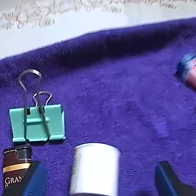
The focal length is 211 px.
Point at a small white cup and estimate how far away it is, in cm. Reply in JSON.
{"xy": [95, 174], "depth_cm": 11.6}
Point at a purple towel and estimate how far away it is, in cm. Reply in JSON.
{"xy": [121, 85], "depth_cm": 19.7}
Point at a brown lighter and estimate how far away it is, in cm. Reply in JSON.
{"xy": [13, 174], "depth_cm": 13.1}
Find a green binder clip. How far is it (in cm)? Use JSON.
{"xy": [38, 121], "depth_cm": 15.4}
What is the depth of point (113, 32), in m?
0.202
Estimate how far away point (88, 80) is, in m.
0.201
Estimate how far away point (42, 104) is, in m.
0.182
